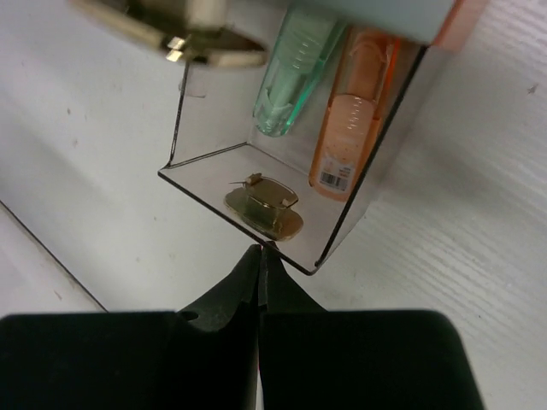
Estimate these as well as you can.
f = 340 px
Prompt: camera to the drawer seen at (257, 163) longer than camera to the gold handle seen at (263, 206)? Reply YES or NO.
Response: YES

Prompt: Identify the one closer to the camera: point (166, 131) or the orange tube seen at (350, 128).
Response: orange tube seen at (350, 128)

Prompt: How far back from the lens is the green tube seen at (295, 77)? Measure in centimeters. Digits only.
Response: 16.0

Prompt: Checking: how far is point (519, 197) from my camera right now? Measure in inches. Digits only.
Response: 5.6

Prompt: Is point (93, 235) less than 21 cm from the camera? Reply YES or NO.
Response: NO

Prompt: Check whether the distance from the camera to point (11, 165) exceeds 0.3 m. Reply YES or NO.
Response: YES

